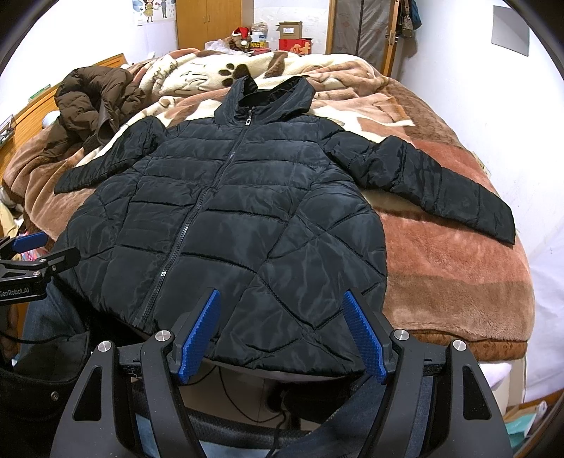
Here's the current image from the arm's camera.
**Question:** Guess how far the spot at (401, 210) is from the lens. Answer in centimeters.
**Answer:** about 35.6 cm

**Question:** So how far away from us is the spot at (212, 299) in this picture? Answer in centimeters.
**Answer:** about 10.4 cm

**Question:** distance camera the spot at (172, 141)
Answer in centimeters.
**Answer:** about 43.7 cm

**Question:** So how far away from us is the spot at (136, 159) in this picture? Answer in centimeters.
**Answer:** about 40.4 cm

